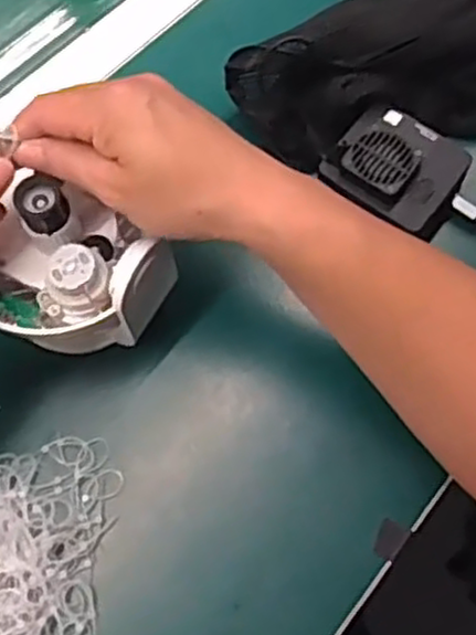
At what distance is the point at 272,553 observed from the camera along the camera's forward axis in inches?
17.59

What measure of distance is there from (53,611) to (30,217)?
7.88 inches

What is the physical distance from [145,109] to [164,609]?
25.9 cm

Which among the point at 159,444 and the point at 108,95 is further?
the point at 159,444

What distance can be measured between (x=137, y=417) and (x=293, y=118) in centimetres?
20.6

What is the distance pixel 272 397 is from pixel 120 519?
105 millimetres

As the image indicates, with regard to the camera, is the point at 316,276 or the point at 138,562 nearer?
the point at 316,276

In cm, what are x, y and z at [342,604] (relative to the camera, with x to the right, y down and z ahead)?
(5.6, 14.9, 43.8)

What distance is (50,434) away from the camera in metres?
0.47

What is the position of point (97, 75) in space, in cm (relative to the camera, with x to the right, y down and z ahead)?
(-10.0, -17.1, 54.7)

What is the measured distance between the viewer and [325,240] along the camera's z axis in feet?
1.18

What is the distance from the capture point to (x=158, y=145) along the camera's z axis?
354 millimetres

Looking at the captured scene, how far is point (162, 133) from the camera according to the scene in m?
0.35

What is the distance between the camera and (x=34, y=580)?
1.420 feet

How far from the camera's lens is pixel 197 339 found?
484mm

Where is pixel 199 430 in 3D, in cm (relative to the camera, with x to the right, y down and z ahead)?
(-2.1, 6.3, 46.8)

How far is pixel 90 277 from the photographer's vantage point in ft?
1.30

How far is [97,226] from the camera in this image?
0.43m

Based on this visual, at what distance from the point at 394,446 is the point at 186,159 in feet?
0.70

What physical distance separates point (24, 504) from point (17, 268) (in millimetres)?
125

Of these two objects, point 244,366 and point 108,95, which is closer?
point 108,95
